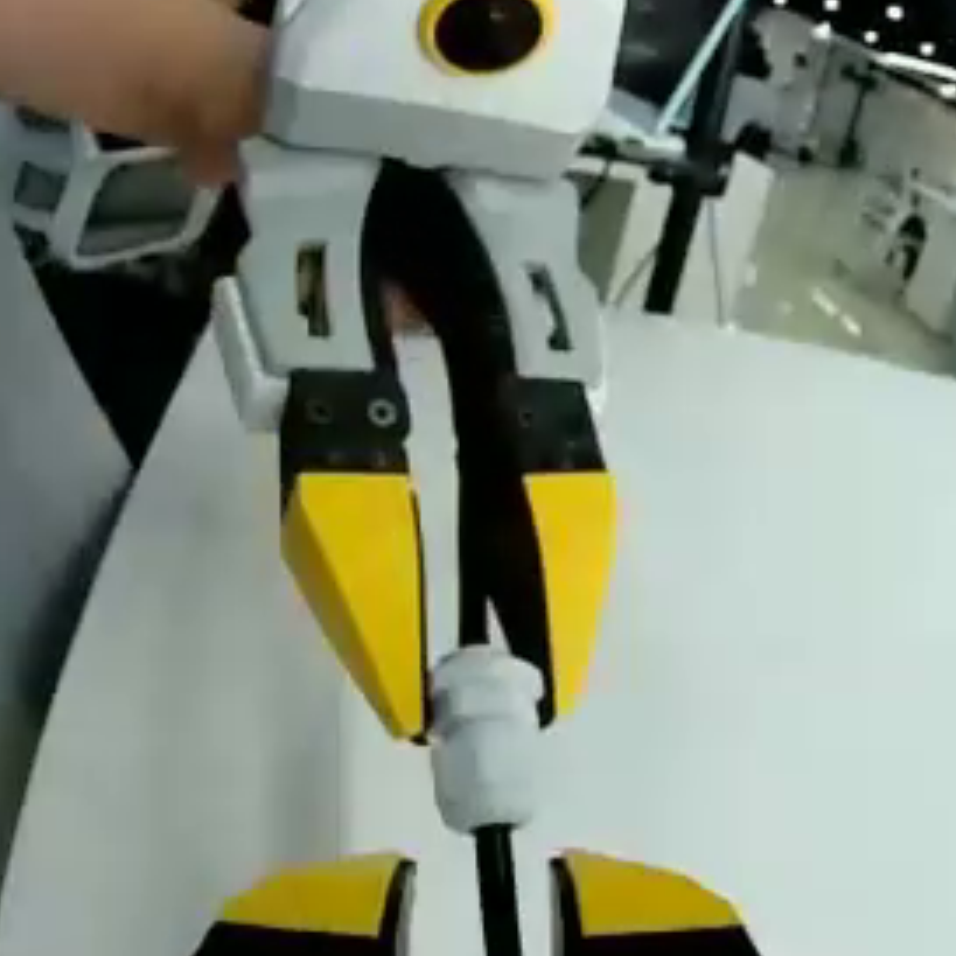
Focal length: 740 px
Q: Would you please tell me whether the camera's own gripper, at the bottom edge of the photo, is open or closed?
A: It is open.
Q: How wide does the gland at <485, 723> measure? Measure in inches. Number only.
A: 0.8
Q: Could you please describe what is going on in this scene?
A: Seen from a gripper's camera, a second gripper with yellow-tipped jaws reaches over a white surface, with a white ribbed fitting on a black cable at its tips. A person's arm is visible at the upper left, beside that gripper. Behind them is a large indoor space with a pale floor, assorted equipment and bright overhead lights.
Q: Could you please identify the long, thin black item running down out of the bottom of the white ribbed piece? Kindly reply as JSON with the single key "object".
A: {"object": "cable"}
